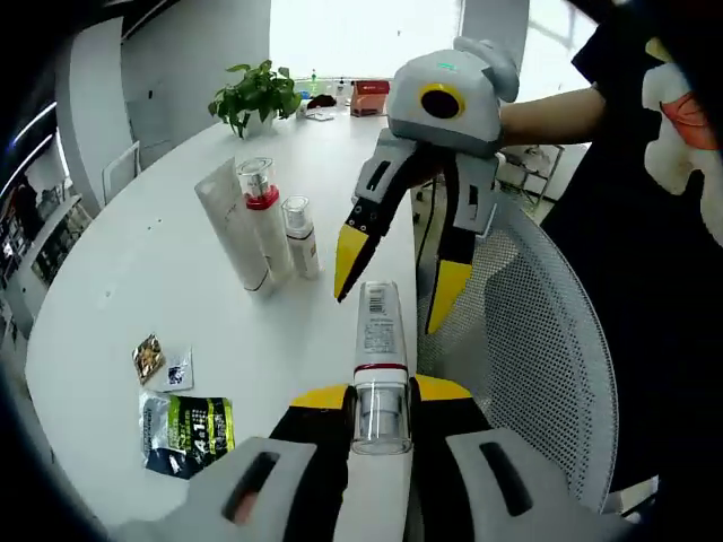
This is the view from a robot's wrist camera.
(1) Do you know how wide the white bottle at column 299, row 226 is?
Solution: The white bottle at column 299, row 226: about 34 mm.
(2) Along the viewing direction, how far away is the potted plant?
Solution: About 639 mm from the camera.
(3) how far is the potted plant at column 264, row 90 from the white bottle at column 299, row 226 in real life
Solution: Estimated: 786 mm.
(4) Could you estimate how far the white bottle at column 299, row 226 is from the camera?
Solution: Depth: 261 mm.
